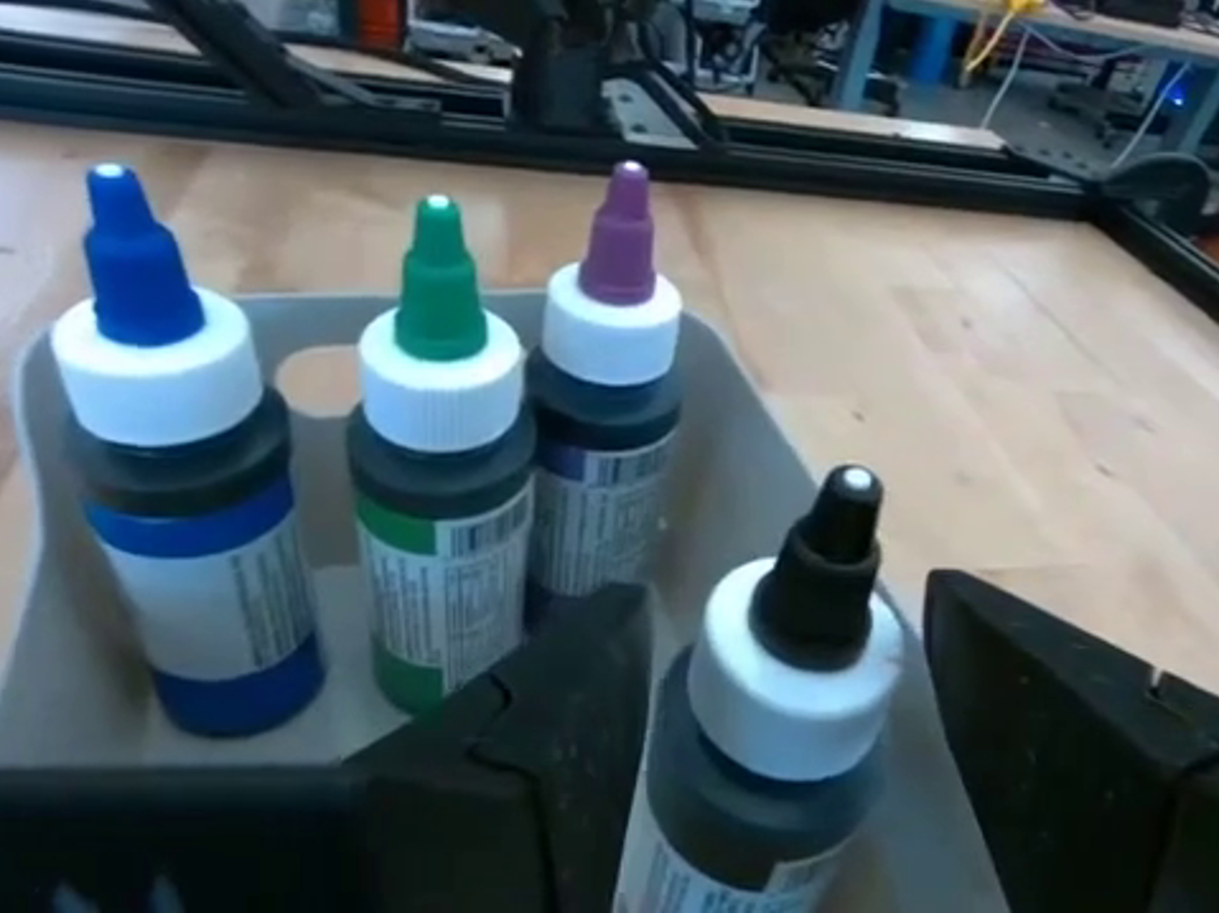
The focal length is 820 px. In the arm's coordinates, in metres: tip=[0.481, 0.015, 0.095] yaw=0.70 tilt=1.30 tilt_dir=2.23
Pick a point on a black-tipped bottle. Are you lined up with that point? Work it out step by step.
Black-tipped bottle: at (790, 685)
Spot straight below the gripper: (790, 597)
Error right in the picture ≈ -0.001 m
Error up in the picture ≈ -0.016 m
Picture right, in the arm's axes = (cos(yaw), sin(yaw)) = (cos(0.70), sin(0.70)) = (0.765, 0.644)
Picture up, in the arm's axes = (-sin(yaw), cos(yaw)) = (-0.644, 0.765)
Move = error right × picture right + error up × picture up = -0.001 × (0.765, 0.644) + (-0.016) × (-0.644, 0.765) = (0.010, -0.013) m
New position = tip + move = (0.481, 0.015) + (0.010, -0.013) = (0.491, 0.002) m
Length of the move = √(0.010² + (-0.013)²) = 0.016 m
Lined up (within 0.02 m)? 0.016 < 0.02, so yes
